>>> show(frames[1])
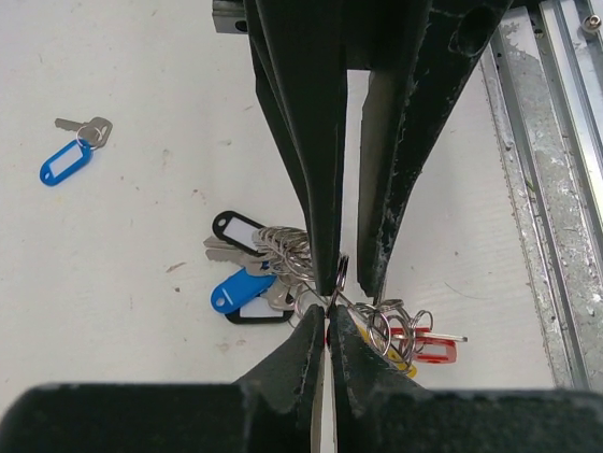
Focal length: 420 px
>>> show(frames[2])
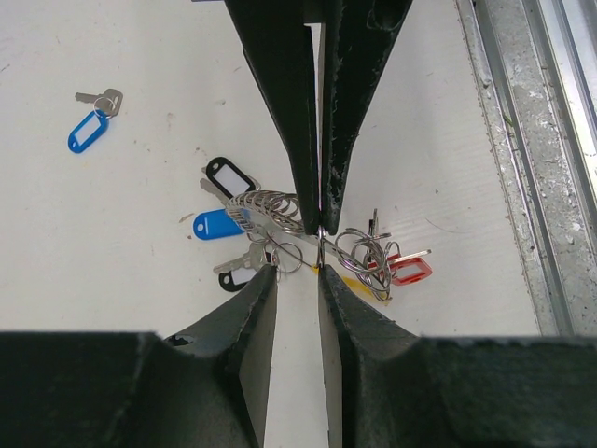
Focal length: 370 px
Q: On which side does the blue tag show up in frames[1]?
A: left
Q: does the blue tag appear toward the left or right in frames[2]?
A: left
